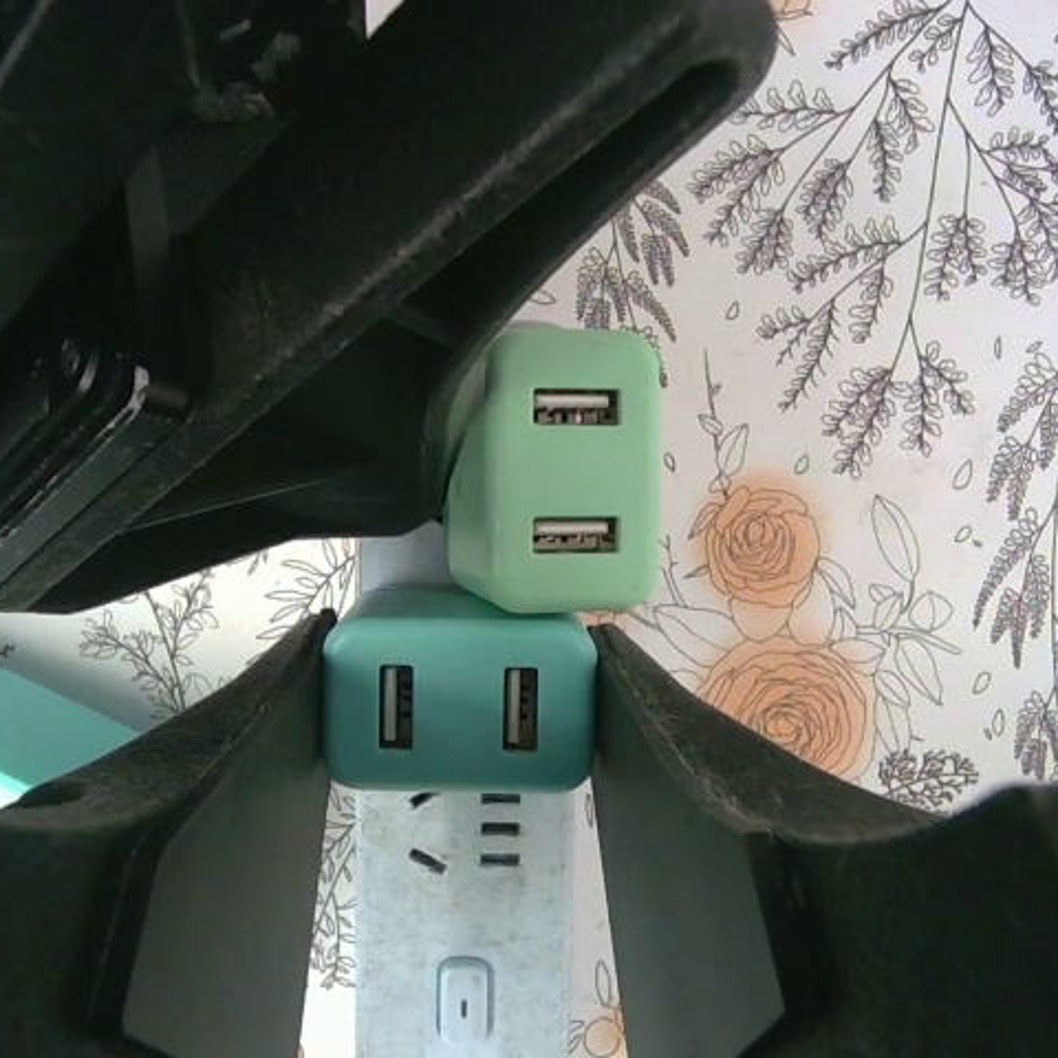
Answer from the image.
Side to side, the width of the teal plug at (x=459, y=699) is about 38 millimetres.
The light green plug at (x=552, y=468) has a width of 32 millimetres.
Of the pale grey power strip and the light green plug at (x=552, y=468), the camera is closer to the light green plug.
